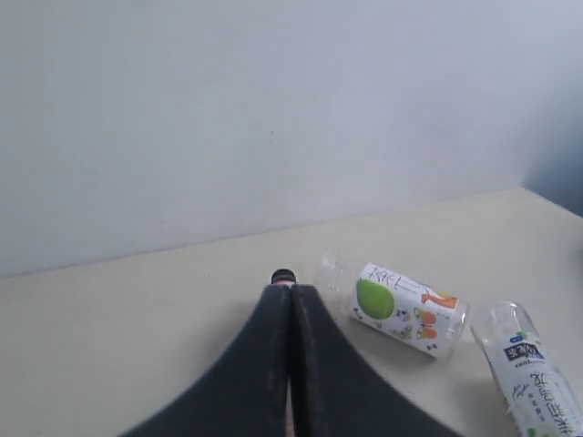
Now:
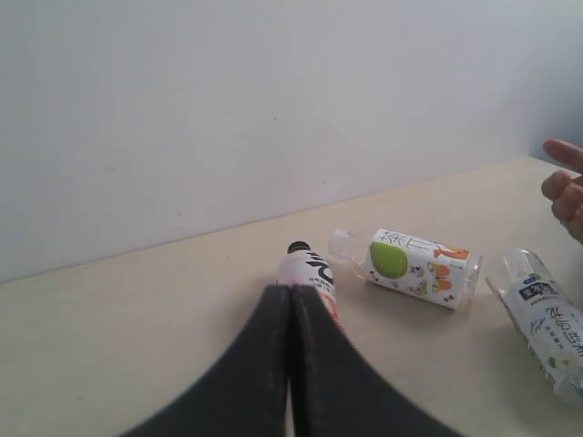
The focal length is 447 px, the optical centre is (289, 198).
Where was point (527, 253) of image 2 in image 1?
[516, 307]
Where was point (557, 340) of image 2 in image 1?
[538, 411]
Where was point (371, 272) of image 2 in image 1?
[355, 309]
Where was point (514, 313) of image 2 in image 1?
[497, 372]
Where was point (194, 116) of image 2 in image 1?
[189, 126]
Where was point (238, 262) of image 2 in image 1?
[219, 282]
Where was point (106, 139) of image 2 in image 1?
[92, 144]
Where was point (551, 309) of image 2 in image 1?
[536, 376]
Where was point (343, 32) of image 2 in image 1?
[353, 53]
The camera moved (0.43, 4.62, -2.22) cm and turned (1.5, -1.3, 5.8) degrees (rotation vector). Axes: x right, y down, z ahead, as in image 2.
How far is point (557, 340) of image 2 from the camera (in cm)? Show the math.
In image 1: (538, 411)
Lens distortion: small
With the camera's turn undone = (538, 411) rotated by (-1.5, 1.3, -5.8) degrees = (576, 401)
Shift in y = 401 - 340 = 61 px
Pixels from centre = 401 - 198 = 203 px
Depth = (focal length · move down - pixels from centre · move ahead) / shift = (447 · 4.62 - 203 · (-2.22)) / 61 = (2065.14 - (-450.66)) / 61 = 2515.8 / 61 = 41.2 cm
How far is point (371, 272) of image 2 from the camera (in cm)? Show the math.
In image 1: (355, 309)
Lens distortion: small
With the camera's turn undone = (355, 309) rotated by (-1.5, 1.3, -5.8) degrees = (377, 314)
Shift in y = 314 - 272 = 42 px
Pixels from centre = 314 - 198 = 116 px
Depth = (focal length · move down - pixels from centre · move ahead) / shift = (447 · 4.62 - 116 · (-2.22)) / 42 = (2065.14 - (-257.52)) / 42 = 2322.66 / 42 = 55.3 cm
